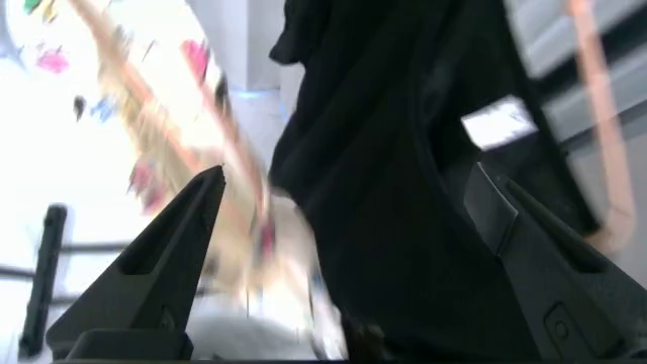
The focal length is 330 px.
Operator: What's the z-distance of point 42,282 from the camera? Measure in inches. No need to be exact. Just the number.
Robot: 35
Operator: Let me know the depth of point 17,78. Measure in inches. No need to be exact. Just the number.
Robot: 42
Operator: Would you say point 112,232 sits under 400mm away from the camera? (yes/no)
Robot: no
